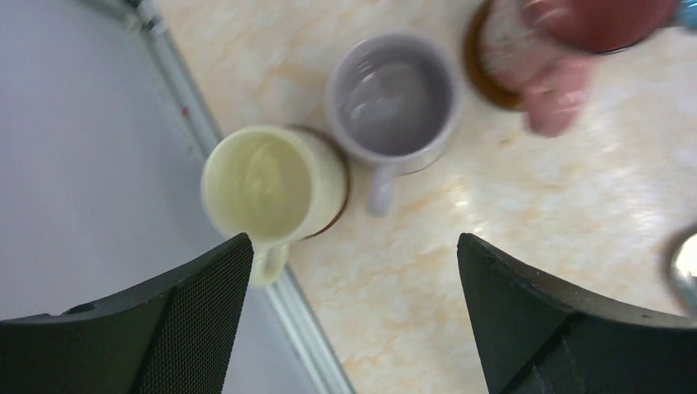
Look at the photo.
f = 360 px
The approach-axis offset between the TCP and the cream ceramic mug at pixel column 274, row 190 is 14.2 centimeters.
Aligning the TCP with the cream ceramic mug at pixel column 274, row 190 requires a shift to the left.
